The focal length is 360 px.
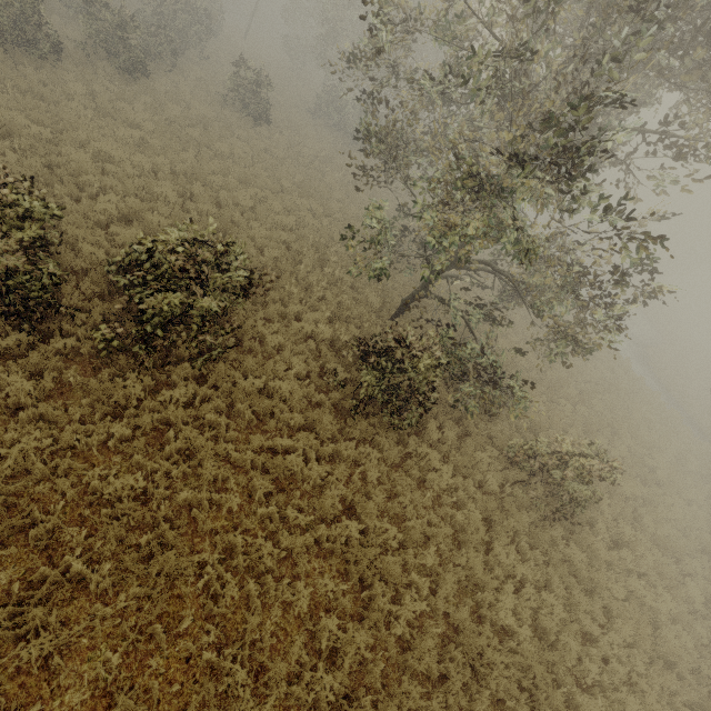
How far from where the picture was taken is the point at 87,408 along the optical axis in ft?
21.3

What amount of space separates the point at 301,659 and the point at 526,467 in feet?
27.0

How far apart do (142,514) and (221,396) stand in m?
2.82

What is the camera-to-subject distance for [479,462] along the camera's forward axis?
1052cm

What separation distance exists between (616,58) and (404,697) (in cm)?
1012

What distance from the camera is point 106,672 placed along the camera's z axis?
15.1 ft

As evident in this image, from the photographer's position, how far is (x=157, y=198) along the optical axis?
11.6 m

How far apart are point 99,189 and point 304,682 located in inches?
516

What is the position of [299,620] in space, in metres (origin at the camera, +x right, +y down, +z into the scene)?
(-0.95, 4.47, 6.00)

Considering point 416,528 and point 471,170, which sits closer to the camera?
point 471,170

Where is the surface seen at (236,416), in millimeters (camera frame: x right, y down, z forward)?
(-2676, 1357, 7965)

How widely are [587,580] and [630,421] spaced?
36.1 feet

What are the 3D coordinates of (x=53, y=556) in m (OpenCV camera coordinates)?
(-4.33, 2.88, 5.10)

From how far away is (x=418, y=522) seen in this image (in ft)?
26.5

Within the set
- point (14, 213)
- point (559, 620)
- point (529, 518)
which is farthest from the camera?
point (529, 518)

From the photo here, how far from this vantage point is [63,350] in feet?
22.8

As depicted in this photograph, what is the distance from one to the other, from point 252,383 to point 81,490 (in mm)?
3860

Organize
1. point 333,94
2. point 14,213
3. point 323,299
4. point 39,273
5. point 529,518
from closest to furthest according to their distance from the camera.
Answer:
point 14,213
point 39,273
point 529,518
point 323,299
point 333,94

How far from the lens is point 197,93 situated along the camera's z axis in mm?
19250

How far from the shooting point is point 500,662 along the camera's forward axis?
7.15 meters

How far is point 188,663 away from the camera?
5.03m

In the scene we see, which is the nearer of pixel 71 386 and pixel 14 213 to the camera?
pixel 14 213

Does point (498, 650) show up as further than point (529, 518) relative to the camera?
No
